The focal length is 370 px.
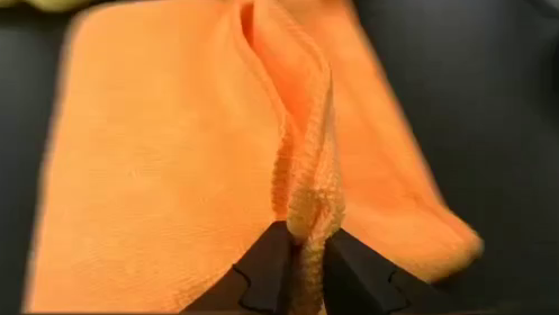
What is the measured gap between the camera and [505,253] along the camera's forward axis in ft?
0.430

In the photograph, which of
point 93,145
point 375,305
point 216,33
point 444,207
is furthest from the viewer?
point 216,33

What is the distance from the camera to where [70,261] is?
13.8cm

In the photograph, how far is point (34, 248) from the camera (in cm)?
15.2

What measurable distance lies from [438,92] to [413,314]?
15.2 centimetres

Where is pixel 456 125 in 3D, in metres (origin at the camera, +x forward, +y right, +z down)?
(0.170, 0.082, -0.015)

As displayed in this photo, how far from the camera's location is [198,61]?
19.0 cm

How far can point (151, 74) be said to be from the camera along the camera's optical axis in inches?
7.43

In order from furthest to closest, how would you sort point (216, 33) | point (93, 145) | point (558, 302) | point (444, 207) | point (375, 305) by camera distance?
1. point (216, 33)
2. point (93, 145)
3. point (444, 207)
4. point (558, 302)
5. point (375, 305)

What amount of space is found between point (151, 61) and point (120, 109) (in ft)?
0.106

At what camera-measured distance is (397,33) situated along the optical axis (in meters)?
0.218

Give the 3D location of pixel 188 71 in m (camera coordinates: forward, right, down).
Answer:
(0.187, -0.047, -0.044)

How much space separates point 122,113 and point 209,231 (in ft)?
0.265

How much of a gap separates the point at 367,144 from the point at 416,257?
0.176 feet

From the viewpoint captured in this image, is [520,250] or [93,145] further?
[93,145]

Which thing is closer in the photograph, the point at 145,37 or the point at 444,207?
the point at 444,207

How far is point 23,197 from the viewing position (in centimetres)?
17.4

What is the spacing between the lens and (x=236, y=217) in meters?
0.139

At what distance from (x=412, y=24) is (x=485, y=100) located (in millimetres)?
71

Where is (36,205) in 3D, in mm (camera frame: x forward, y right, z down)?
(169, -116, 23)

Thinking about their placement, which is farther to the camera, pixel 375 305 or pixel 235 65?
pixel 235 65

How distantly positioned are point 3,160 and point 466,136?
23.4 centimetres

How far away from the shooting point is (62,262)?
138mm
